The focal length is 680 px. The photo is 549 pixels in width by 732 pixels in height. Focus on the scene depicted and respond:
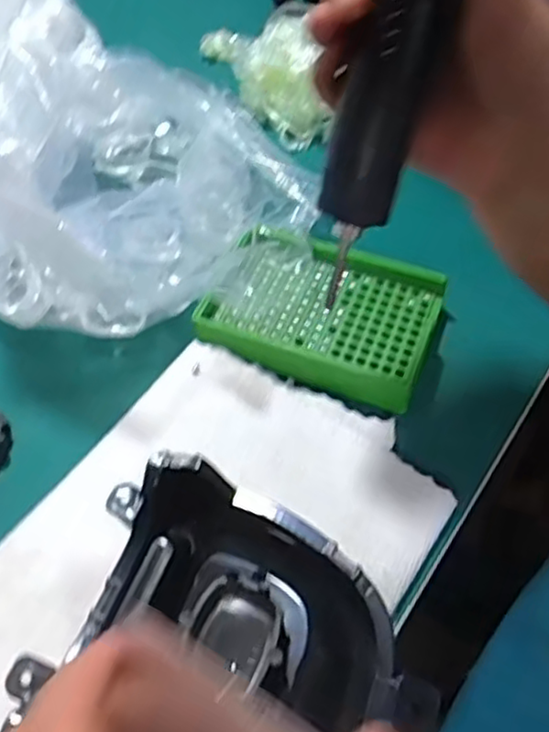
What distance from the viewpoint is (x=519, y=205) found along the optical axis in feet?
0.94

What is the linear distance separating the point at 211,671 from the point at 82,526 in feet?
0.64

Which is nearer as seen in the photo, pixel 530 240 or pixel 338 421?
pixel 530 240

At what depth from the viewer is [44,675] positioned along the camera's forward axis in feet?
0.91

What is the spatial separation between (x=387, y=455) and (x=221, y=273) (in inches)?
6.05

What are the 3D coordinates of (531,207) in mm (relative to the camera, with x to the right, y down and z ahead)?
(111, -69, 286)

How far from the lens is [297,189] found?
0.47 m

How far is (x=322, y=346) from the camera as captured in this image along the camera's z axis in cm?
41.1

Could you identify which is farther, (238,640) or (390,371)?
(390,371)

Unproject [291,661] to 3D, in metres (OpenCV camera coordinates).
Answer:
(0.007, 0.121, 0.288)

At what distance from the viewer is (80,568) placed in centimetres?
34.5

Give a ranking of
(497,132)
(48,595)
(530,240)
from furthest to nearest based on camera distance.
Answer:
(48,595)
(530,240)
(497,132)

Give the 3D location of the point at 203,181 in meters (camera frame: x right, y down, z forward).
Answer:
(-0.048, -0.126, 0.452)

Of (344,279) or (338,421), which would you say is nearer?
(338,421)

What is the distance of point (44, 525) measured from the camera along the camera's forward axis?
1.176 ft

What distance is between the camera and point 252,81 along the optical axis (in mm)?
533

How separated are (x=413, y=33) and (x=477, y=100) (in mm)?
37

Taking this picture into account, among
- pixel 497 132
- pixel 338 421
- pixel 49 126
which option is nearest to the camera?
pixel 497 132

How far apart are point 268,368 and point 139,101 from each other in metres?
0.24

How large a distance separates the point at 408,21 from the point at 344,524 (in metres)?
0.24

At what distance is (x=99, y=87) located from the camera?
1.461ft

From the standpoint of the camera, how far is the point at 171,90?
0.48m

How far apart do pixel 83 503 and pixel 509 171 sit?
0.26 metres
